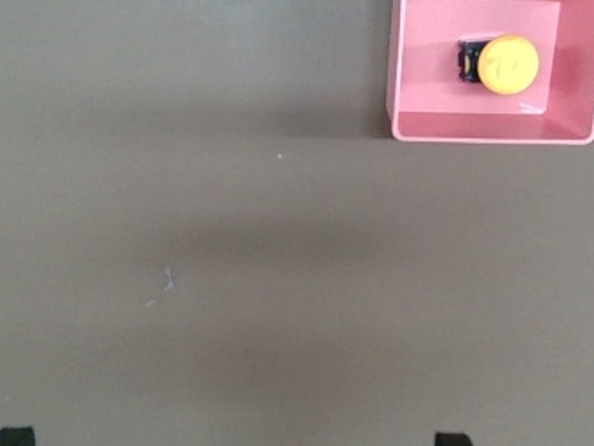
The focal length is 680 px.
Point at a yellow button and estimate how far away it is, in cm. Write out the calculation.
Pixel: (509, 60)
Opposite edges: (479, 64), (538, 64)
Size in pixels = 538 − 479 = 59 px
Actual size ≈ 3.9 cm
Depth = focal length × actual size ÷ size in pixels = 680 × 3.9 ÷ 59 = 44.9 cm
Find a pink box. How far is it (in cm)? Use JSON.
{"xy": [563, 16], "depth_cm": 51.0}
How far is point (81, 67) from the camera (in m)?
0.515
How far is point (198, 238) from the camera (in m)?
0.558
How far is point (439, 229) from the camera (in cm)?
56.3
